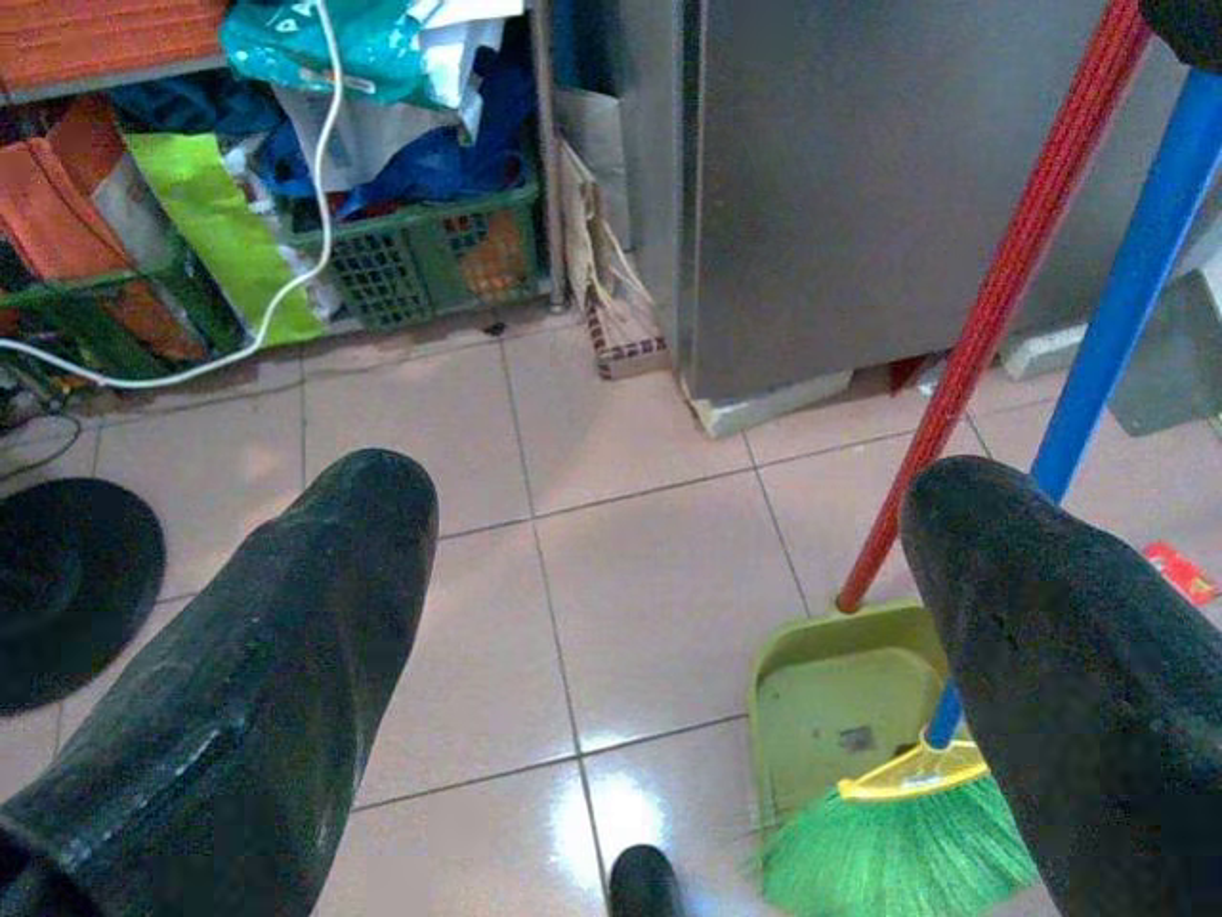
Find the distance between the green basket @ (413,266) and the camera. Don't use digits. Ninety-six centimetres.
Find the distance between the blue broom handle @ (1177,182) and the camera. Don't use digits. Twenty-nine centimetres.
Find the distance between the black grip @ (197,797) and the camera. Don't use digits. Five centimetres.
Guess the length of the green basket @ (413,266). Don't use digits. Twenty-five centimetres.
